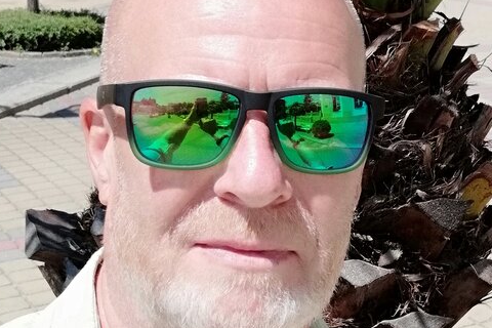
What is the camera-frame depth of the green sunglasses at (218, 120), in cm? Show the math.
Edge pixels: (97, 101), (382, 108)
Actual size across the view ≈ 16.7 cm
Size in the image = √((382 - 97)² + (108 - 101)²) = 285 px
Focal length ≈ 990 px
Distance from the camera = focal length × actual size / size in the image = 990 × 16.7 / 285 = 58.0 cm
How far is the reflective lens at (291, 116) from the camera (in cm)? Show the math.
Edge pixels: (128, 119), (373, 130)
Actual size across the view ≈ 13.0 cm
Size in the image = √((373 - 128)² + (130 - 119)²) = 245 px
Distance from the camera = focal length × actual size / size in the image = 990 × 13.0 / 245 = 52.5 cm
